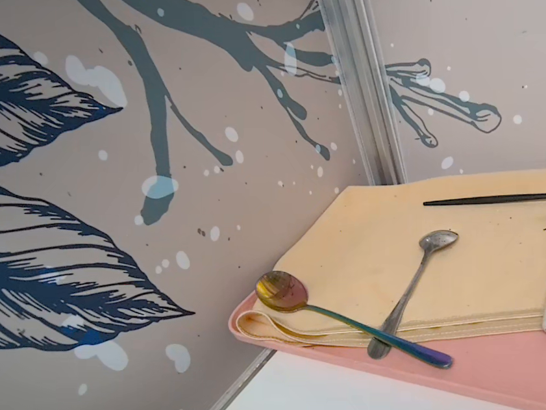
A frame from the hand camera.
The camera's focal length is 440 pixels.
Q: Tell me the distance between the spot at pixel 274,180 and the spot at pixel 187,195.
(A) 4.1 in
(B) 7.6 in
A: (A) 4.1 in
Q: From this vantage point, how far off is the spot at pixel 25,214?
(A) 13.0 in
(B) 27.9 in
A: (A) 13.0 in
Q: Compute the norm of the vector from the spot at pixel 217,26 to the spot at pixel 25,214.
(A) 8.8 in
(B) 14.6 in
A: (A) 8.8 in
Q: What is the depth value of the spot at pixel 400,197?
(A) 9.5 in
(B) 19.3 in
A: (B) 19.3 in
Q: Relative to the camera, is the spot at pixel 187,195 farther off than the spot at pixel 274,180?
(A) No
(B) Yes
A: (A) No
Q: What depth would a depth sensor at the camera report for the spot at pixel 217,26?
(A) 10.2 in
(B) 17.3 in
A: (B) 17.3 in
